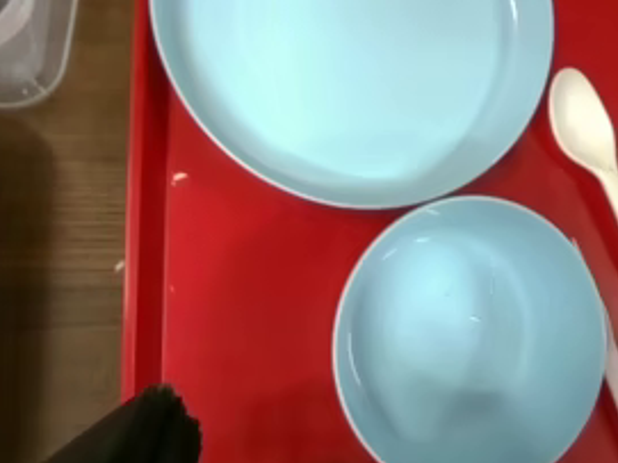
Q: how far away is the surface at (340, 131) from the camera in this shot
Roughly is fine.
A: 34 cm
Q: Give me the range from the camera to the surface at (3, 452). Roughly is fine.
A: 31 cm
Q: Looking at this photo, what's the depth of the surface at (594, 17)? Roughly is fine.
A: 37 cm
Q: what is distance between the surface at (404, 407) and the surface at (594, 17)
Roughly is fine.
A: 22 cm
Q: distance the surface at (386, 240) and the surface at (69, 315)
Roughly is fine.
A: 13 cm
Q: Give the range difference of the surface at (470, 67) relative to the surface at (386, 240). Roughly is fine.
A: 5 cm
Q: From this vantage point, how far off is the surface at (404, 407)? Roughly is fine.
A: 33 cm
